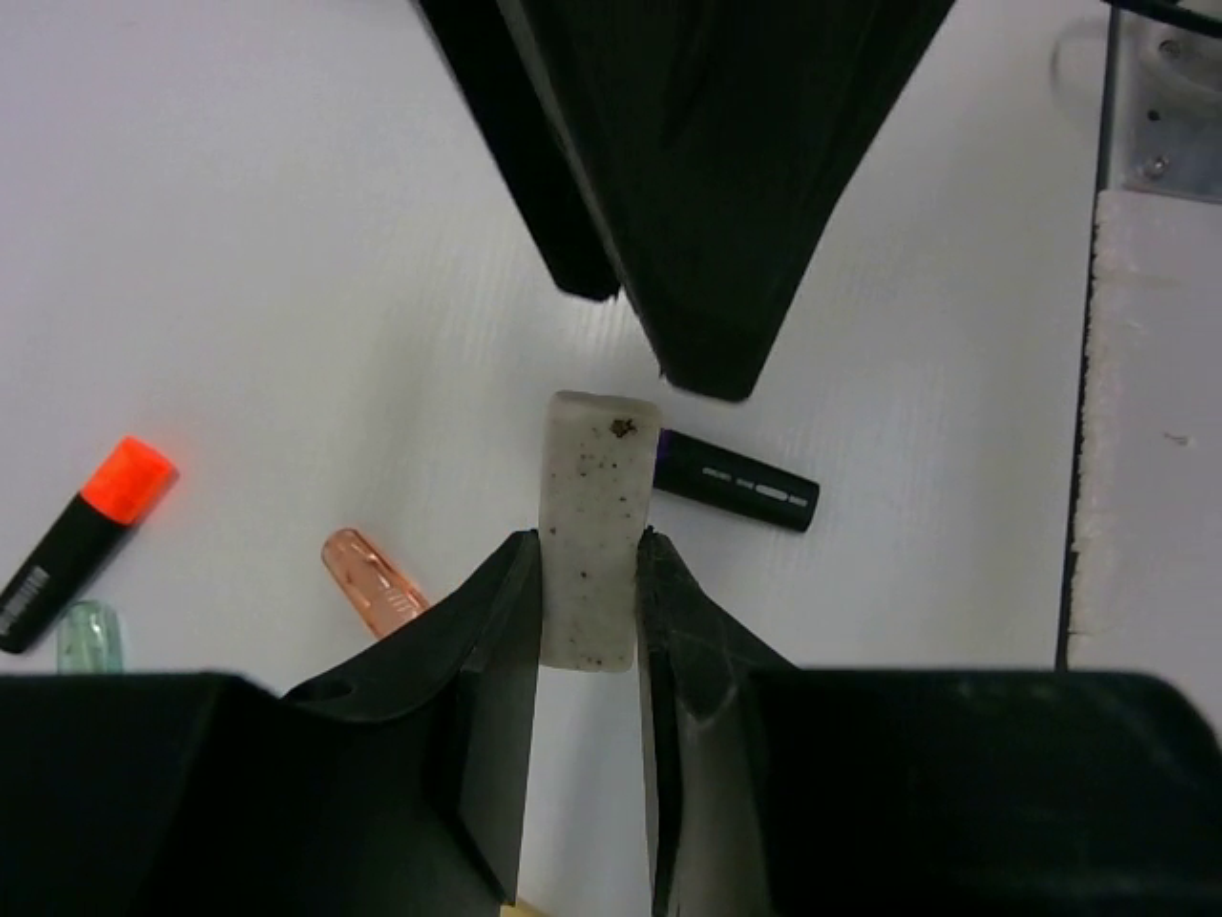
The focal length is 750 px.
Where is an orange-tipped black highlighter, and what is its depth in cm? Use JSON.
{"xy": [81, 539], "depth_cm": 32.9}
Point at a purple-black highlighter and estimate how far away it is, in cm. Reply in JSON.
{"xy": [737, 482], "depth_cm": 33.2}
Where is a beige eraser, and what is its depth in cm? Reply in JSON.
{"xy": [596, 526], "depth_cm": 13.7}
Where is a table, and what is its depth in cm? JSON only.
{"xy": [249, 247], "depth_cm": 36.9}
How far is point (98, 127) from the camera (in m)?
0.383
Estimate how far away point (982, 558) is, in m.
0.337
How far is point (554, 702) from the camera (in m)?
0.327
